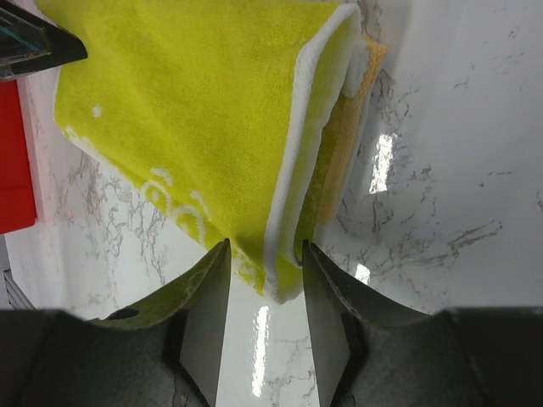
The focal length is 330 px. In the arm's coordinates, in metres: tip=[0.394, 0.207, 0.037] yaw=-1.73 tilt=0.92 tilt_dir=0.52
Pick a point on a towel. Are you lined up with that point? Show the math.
Towel: pixel (206, 99)
Going straight down, the gripper lands at: (265, 250)
Error right in the image ~ -0.035 m
Error up in the image ~ 0.067 m
Image right, in the arm's axes = (cos(yaw), sin(yaw)) = (cos(-1.73), sin(-1.73)) = (-0.159, -0.987)
Image up, in the arm's axes = (-sin(yaw), cos(yaw)) = (0.987, -0.159)
Move = error right * image right + error up * image up = -0.035 * (-0.159, -0.987) + 0.067 * (0.987, -0.159) = (0.072, 0.024) m
New position = tip + move = (0.394, 0.207) + (0.072, 0.024) = (0.466, 0.231) m
Distance to move = sqrt(0.072**2 + 0.024**2) = 0.076 m
Lined up (within 0.02 m)? 0.076 >= 0.02, so no
